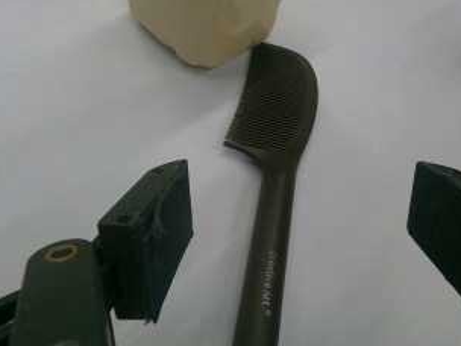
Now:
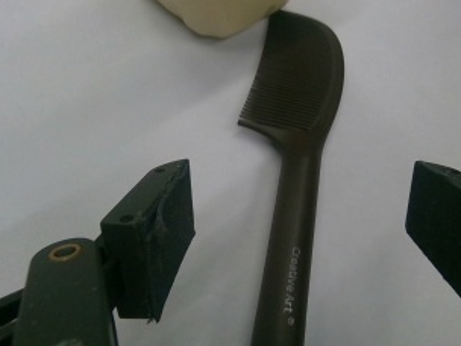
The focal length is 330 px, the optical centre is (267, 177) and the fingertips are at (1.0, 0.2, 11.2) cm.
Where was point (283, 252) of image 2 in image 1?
[262, 255]
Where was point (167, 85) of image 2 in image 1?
[160, 110]
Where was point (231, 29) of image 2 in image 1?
[218, 60]
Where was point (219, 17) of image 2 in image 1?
[207, 49]
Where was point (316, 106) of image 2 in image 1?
[292, 129]
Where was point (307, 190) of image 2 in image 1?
[283, 203]
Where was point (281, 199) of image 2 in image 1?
[260, 211]
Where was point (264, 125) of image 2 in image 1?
[246, 145]
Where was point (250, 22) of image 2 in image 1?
[235, 53]
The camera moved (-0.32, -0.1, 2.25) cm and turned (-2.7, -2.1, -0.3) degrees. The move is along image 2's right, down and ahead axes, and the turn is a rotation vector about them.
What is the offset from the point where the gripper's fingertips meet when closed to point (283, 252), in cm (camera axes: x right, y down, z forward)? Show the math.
Match in image 1: (262, 255)
Lens distortion: small
With the camera's turn undone = (262, 255) rotated by (2.7, 2.1, 0.3) degrees = (274, 239)
Parallax in y = 239 - 252 = -13 px
Pixels from centre = 239 - 177 = 62 px
Depth = (focal length * move down - pixels from centre * move ahead) / parallax = (330 * (-0.1) - 62 * 2.25) / (-13) = (-33 - 139.5) / (-13) = -172.5 / (-13) = 13.3 cm
Right of the camera = (x - centre x) * depth / focal length = (283 - 267) * 13.3 / 330 = 0.6 cm
Down from the camera = (y - centre y) * depth / focal length = (252 - 177) * 13.3 / 330 = 3.0 cm
Offset = (right, down, depth) - fingertips = (0.6, 3.0, 13.3) - (1.0, 0.2, 11.2) = (-0.4, 2.8, 2.1) cm
Would the fingertips close on that exact spot? no
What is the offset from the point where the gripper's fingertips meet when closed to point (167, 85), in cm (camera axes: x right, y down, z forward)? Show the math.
Match in image 1: (160, 110)
Lens distortion: small
With the camera's turn undone = (160, 110) rotated by (2.7, 2.1, 0.3) degrees = (173, 94)
Parallax in y = 94 - 85 = 9 px, too small to triangulate
Estimated depth ~ 17.6 cm
Right of the camera = (x - centre x) * depth / focal length = (167 - 267) * 17.6 / 330 = -5.3 cm
Down from the camera = (y - centre y) * depth / focal length = (85 - 177) * 17.6 / 330 = -4.9 cm
Offset = (right, down, depth) - fingertips = (-5.3, -4.9, 17.6) - (1.0, 0.2, 11.2) = (-6.3, -5.1, 6.4) cm
Would the fingertips close on that exact spot? no
